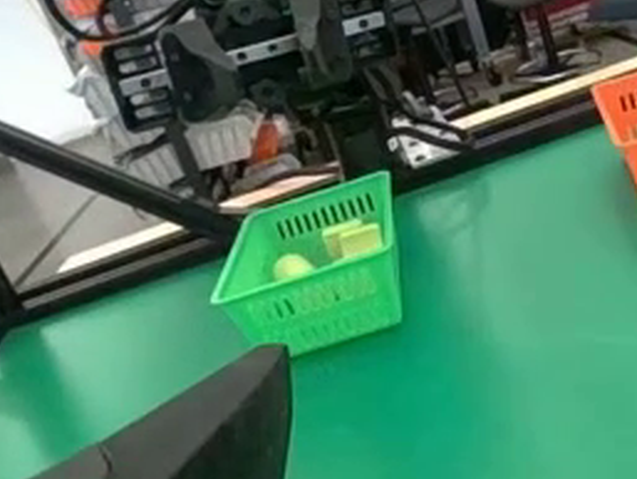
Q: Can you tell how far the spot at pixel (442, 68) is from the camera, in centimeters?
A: 374.9 cm, roughly.
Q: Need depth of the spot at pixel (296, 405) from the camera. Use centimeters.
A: It's 44.7 cm away.
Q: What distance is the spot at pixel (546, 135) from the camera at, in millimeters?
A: Its depth is about 676 mm.
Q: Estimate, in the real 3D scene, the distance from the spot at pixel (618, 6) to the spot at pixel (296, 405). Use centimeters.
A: The distance is about 290.8 cm.
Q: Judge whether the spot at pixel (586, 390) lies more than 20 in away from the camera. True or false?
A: False.
